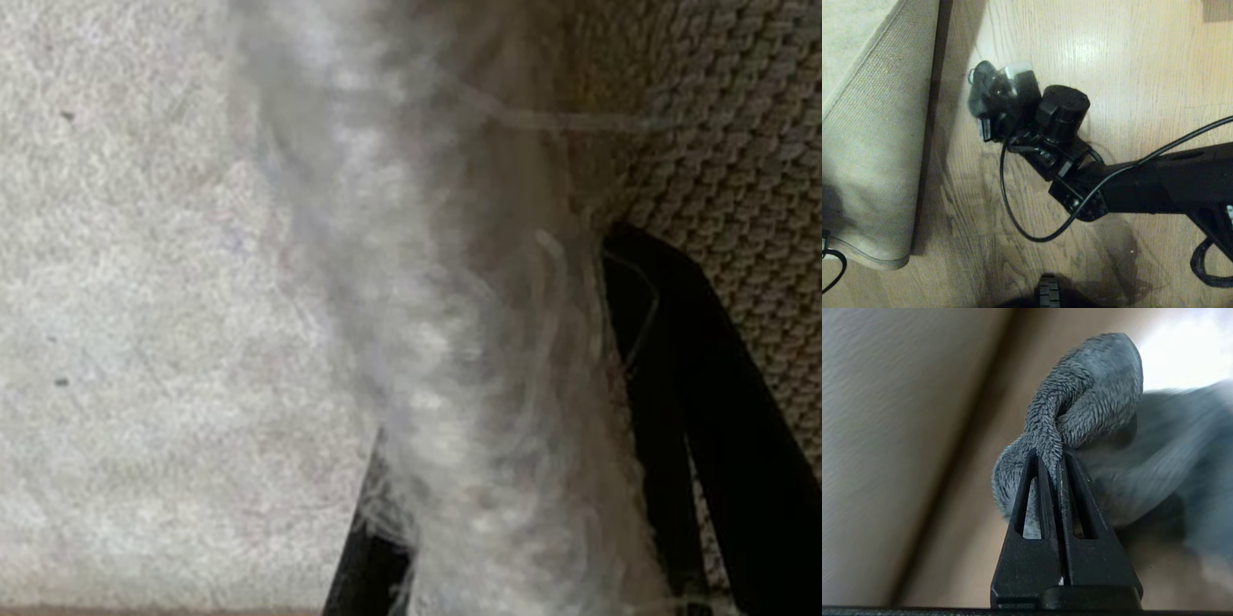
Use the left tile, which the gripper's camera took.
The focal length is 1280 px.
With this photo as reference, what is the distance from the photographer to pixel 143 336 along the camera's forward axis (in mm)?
428

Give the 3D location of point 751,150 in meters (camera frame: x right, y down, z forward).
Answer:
(0.056, -0.026, 0.210)

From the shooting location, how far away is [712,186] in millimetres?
213

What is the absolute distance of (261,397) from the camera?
1.390ft

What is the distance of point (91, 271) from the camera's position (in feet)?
1.37

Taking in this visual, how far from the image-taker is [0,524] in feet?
1.85

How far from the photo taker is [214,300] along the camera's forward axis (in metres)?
0.40

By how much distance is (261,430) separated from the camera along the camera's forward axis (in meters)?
0.43

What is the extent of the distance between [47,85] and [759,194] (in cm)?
22.5

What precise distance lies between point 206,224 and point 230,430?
92 mm

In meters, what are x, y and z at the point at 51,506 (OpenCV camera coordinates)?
(-0.146, 0.082, 0.534)

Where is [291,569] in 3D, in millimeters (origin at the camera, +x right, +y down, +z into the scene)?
(-44, 99, 486)

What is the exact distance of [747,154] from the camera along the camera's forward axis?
0.21 meters

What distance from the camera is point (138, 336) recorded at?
42.9 centimetres
